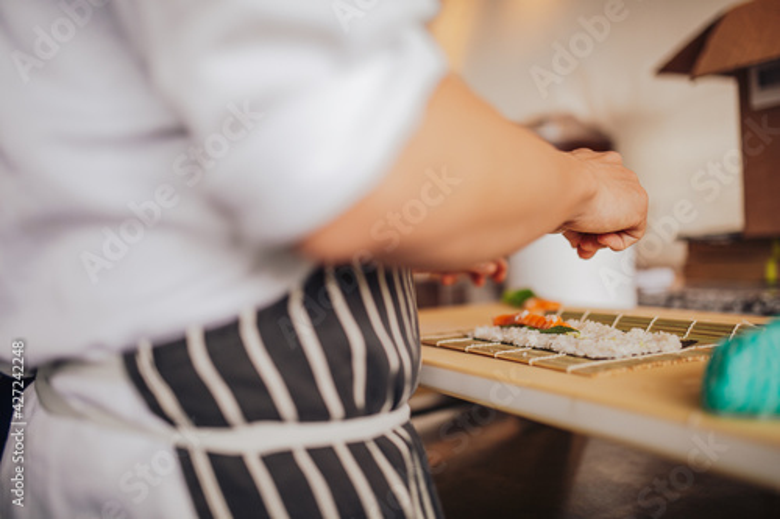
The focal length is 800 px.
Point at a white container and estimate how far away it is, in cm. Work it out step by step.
Position in the image: (574, 275)
Opposite edges: (509, 262), (635, 285)
Size in the image = sqrt((635 - 509)**2 + (285 - 262)**2) = 128 px
Real size ~ 20.0 cm
Depth = focal length * real size / size in the image = 800 * 20.0 / 128 = 125.0 cm
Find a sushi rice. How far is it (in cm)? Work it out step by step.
Position in the image: (585, 340)
Opposite edges: (475, 334), (680, 345)
Size in the image = sqrt((680 - 475)**2 + (345 - 334)**2) = 205 px
Real size ~ 19.0 cm
Depth = focal length * real size / size in the image = 800 * 19.0 / 205 = 74.1 cm
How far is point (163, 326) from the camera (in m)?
0.485
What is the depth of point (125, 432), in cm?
50.6
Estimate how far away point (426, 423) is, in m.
1.586
